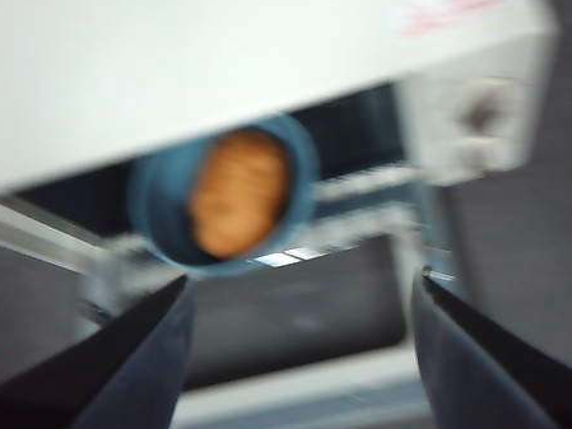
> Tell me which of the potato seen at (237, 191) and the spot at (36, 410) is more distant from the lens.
It's the potato seen at (237, 191).
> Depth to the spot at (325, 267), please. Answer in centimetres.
Around 47.5 centimetres.
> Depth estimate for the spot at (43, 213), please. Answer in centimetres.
Roughly 40.4 centimetres.
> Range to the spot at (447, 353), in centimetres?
The spot at (447, 353) sits about 11.0 centimetres away.
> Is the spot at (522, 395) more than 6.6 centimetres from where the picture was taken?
yes
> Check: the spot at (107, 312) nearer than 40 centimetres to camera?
no
